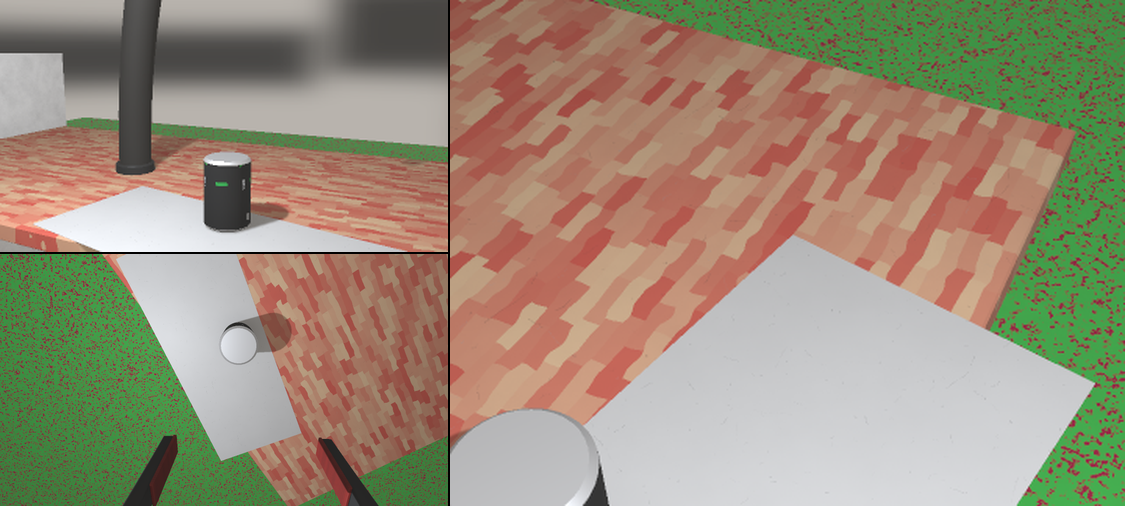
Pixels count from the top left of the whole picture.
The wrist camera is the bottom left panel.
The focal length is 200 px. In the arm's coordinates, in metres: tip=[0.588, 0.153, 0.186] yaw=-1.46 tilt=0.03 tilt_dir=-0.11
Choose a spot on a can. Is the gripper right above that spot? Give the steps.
Can: at (238, 343)
Where the gripper would land: (240, 353)
Gap right in the image ≈ -0.004 m
Gap up in the image ≈ 0.018 m
Image right, in the arm's axes = (cos(yaw), sin(yaw)) = (cos(-1.46), sin(-1.46)) = (0.111, -0.994)
Image up, in the arm's axes = (-sin(yaw), cos(yaw)) = (0.994, 0.111)
Move = gap right * image right + gap up * image up = -0.004 * (0.111, -0.994) + 0.018 * (0.994, 0.111) = (0.017, 0.006) m
New position = tip + move = (0.588, 0.153) + (0.017, 0.006) = (0.605, 0.159) m
Length of the move = sqrt(0.017^2 + 0.006^2) = 0.018 m
Lined up (within 0.02 m)? 0.018 < 0.02, so yes
